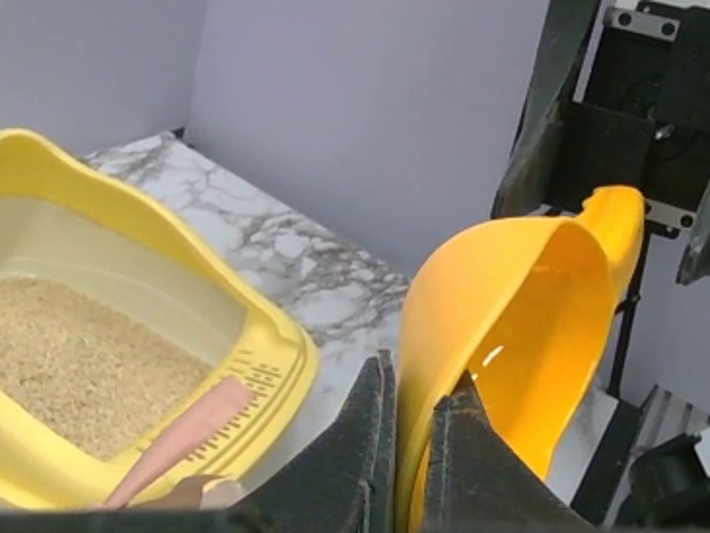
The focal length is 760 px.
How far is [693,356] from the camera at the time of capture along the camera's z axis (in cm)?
86.9

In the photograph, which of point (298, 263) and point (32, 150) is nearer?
point (32, 150)

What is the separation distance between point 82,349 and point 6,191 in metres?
0.162

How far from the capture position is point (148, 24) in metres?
0.983

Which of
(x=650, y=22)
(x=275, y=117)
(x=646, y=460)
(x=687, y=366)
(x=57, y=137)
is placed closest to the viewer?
(x=650, y=22)

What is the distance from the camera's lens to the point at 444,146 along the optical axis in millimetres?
937

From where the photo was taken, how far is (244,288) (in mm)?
676

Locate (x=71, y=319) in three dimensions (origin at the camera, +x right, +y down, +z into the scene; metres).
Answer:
(-0.255, 0.049, 0.728)

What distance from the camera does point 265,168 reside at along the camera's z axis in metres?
1.097

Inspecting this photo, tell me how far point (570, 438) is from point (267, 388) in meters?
0.368

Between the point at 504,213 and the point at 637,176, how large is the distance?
85mm

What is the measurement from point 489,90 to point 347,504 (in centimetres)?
84.7

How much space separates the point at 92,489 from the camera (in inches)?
19.17

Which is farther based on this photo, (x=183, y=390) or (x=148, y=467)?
(x=183, y=390)

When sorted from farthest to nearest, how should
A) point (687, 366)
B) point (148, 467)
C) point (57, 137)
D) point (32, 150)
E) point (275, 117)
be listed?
point (275, 117)
point (57, 137)
point (687, 366)
point (32, 150)
point (148, 467)

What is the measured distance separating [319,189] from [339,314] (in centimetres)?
24.9

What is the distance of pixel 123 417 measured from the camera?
654 mm

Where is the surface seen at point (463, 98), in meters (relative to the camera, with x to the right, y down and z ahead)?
(0.130, -0.200, 0.901)

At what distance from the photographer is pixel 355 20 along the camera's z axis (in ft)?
3.097

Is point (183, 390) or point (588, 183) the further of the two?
point (183, 390)

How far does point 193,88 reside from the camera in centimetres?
111.7

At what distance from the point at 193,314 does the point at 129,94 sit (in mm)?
407

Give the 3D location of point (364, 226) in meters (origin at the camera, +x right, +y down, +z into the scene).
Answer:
(0.015, -0.053, 1.038)
